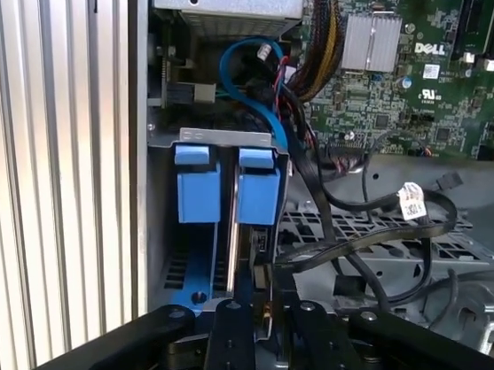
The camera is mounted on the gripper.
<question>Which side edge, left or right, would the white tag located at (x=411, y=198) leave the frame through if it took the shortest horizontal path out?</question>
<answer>right</answer>
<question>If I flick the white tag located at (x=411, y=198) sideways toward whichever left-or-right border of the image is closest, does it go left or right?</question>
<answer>right</answer>
